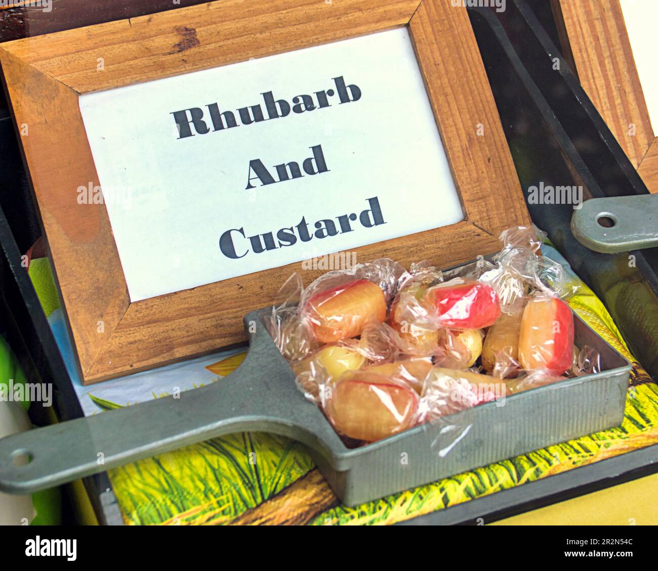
the orange candy near x=371, y=406 grasp width (cm): 2.4
the pale yellow candy near x=331, y=361 actual length (cm): 2.6
depth at the pale yellow candy near x=331, y=361 (cm): 37.8
real length of the white paper sign near x=269, y=163 (cm): 14.9
farthest of the white paper sign near x=269, y=163 and the orange candy near x=371, y=406: white paper sign
